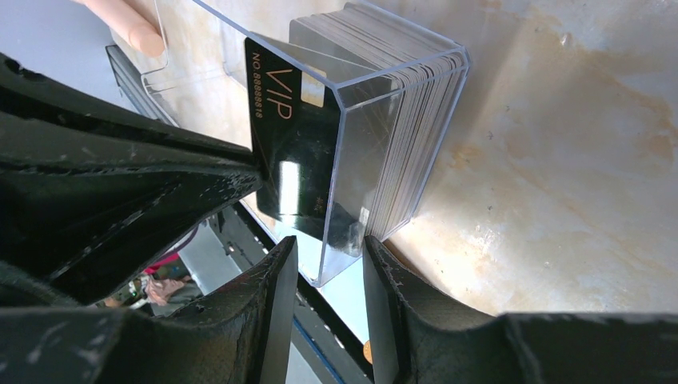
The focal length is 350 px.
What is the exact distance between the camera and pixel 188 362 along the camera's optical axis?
0.150 ft

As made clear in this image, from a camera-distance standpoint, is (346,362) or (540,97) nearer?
(540,97)

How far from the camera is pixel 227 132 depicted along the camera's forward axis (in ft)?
1.079

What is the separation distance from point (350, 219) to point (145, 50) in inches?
13.18

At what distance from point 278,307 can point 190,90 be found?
0.334 m

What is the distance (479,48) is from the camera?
0.117 meters

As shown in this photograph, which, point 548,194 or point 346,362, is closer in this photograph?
point 548,194

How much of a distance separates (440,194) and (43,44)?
0.692 meters

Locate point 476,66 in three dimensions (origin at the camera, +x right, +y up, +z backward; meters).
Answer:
(0.048, 0.045, -0.121)

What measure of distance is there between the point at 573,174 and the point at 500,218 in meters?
0.034

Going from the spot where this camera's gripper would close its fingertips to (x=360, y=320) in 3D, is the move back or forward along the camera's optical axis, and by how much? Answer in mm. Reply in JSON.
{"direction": "forward", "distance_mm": 127}

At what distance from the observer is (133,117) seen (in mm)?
117

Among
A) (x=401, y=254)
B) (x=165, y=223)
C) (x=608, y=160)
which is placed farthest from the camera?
(x=401, y=254)

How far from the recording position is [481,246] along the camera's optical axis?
0.152 metres

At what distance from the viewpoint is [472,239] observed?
154mm

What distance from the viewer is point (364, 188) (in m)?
0.122

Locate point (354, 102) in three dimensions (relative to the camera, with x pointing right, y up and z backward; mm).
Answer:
(4, 25, -94)

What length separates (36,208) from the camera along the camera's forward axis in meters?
0.097

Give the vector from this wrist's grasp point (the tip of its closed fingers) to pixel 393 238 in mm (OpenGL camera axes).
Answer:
(35, -4, -48)

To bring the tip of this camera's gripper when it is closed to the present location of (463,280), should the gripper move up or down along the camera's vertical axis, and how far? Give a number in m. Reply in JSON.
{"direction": "down", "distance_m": 0.022}

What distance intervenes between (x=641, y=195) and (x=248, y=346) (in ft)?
0.374

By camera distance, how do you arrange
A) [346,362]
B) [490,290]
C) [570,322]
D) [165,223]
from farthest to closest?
[346,362]
[490,290]
[165,223]
[570,322]

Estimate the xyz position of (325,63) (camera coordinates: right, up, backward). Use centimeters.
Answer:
(-0.4, 3.9, -10.3)

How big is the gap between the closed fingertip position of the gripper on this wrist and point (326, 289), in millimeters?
164

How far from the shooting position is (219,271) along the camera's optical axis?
61.7 centimetres
